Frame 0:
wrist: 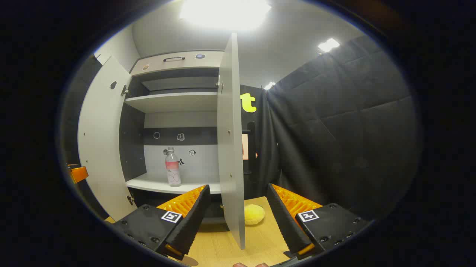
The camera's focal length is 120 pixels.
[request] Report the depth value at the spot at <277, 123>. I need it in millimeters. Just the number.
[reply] 1216
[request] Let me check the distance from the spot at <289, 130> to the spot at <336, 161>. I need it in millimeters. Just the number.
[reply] 562
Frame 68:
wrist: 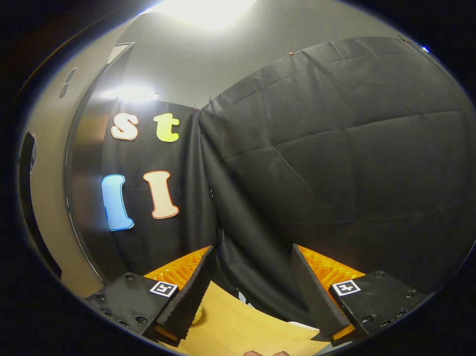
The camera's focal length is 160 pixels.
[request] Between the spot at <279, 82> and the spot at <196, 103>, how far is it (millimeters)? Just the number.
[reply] 1021
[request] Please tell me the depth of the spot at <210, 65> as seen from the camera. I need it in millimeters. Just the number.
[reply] 1379
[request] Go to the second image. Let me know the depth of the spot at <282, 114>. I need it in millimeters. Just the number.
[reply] 651
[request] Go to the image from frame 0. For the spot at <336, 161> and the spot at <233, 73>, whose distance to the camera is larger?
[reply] spot at <336, 161>
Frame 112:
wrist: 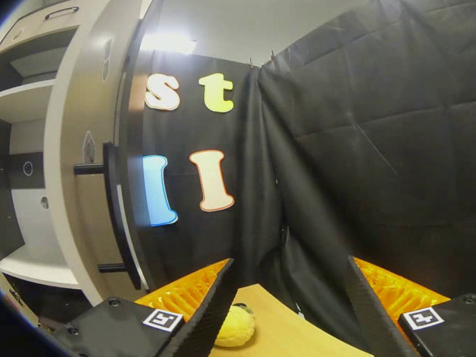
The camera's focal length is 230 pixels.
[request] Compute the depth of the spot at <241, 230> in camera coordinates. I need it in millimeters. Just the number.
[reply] 1091
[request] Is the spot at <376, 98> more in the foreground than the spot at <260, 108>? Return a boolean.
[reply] true
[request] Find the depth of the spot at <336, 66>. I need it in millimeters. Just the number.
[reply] 750
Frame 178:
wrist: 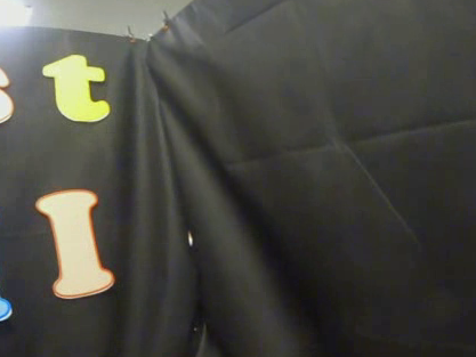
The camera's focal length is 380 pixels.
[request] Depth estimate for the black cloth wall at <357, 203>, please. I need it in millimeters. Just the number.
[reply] 673
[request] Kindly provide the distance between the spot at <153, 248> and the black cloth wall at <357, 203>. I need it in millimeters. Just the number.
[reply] 616
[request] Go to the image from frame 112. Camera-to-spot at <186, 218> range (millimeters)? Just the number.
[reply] 947
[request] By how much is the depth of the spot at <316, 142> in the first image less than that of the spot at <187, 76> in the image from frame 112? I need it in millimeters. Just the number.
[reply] 318
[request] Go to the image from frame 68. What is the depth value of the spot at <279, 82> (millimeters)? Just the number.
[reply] 660
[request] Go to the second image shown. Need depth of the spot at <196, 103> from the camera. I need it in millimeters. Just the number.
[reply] 1402
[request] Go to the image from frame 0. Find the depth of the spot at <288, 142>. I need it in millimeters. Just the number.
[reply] 1059
